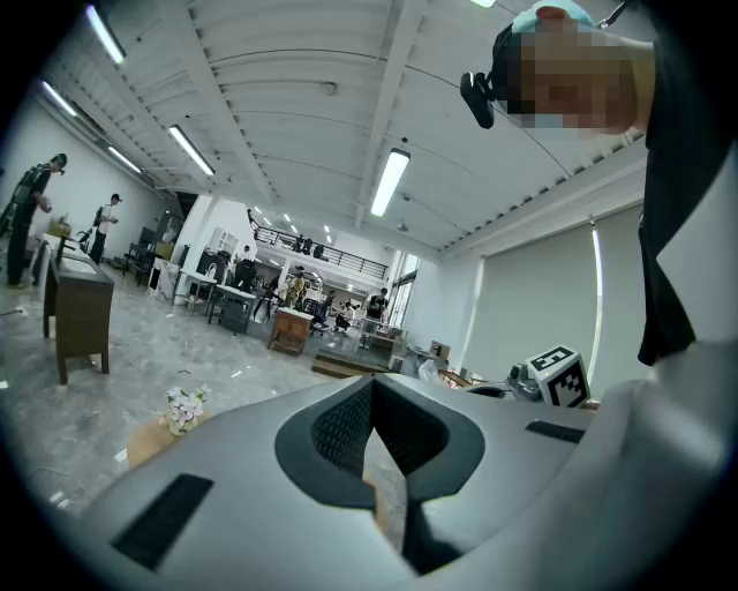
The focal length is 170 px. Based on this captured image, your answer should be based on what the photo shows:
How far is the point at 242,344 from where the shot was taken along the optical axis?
2.54 meters

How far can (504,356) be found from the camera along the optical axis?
1904mm

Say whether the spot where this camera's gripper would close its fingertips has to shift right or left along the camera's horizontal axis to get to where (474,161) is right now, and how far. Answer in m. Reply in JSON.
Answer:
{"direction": "right", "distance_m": 1.137}

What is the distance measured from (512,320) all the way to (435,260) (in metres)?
2.16

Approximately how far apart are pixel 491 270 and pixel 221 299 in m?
5.58

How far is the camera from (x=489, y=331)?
227.1 cm

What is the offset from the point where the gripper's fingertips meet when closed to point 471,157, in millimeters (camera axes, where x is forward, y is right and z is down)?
(1341, 1085, -1503)

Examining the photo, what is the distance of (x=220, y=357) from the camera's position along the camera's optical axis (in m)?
1.84

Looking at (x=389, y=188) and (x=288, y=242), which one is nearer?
(x=389, y=188)

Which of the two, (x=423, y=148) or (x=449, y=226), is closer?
(x=423, y=148)

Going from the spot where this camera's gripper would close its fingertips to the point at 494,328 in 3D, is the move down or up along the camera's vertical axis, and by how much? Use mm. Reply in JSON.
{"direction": "down", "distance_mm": 490}

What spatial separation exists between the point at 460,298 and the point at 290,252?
4.44 m

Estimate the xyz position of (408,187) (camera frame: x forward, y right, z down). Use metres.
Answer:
(2.252, 0.556, -1.489)

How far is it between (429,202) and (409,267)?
241.3cm

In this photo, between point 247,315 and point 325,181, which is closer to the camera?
point 325,181

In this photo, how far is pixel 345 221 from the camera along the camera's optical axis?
3503 millimetres

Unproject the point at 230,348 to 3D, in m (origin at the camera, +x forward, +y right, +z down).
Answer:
(2.211, -2.176, 0.884)

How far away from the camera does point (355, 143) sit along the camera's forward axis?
1.69 m

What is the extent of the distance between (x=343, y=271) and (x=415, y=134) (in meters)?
3.70

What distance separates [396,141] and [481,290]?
253.3cm

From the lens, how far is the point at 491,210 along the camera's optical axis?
207.4cm

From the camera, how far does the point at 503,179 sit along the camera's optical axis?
59.83 inches

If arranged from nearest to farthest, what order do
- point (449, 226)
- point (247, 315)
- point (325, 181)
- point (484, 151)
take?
point (484, 151) < point (325, 181) < point (449, 226) < point (247, 315)

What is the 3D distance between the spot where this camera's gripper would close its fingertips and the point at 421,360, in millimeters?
2657

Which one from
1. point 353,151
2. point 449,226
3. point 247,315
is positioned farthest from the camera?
point 247,315

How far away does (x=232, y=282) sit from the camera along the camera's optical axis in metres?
3.61

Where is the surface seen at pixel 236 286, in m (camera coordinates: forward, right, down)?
(3.657, -3.252, -0.109)
